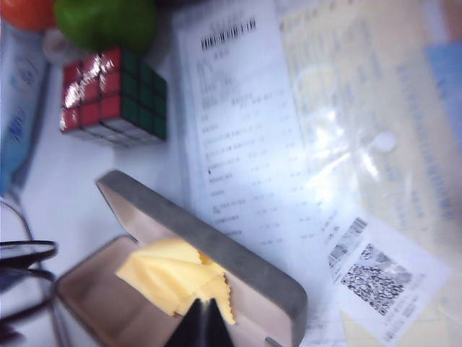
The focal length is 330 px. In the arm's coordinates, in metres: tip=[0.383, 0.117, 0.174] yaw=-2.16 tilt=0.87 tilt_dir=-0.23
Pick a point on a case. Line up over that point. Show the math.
Case: at (217, 253)
Where the gripper would land: (282, 281)
Error right in the image ≈ -0.036 m
Error up in the image ≈ 0.014 m
Image right, in the arm's axes = (cos(yaw), sin(yaw)) = (cos(-2.16), sin(-2.16)) = (-0.556, -0.831)
Image up, in the arm's axes = (-sin(yaw), cos(yaw)) = (0.831, -0.556)
Move = error right × image right + error up × image up = -0.036 × (-0.556, -0.831) + 0.014 × (0.831, -0.556) = (0.032, 0.022) m
New position = tip + move = (0.383, 0.117) + (0.032, 0.022) = (0.415, 0.139) m
Length of the move = √(0.032² + 0.022²) = 0.039 m
Lined up to begin with (within 0.02 m)? 0.039 ≥ 0.02, so no
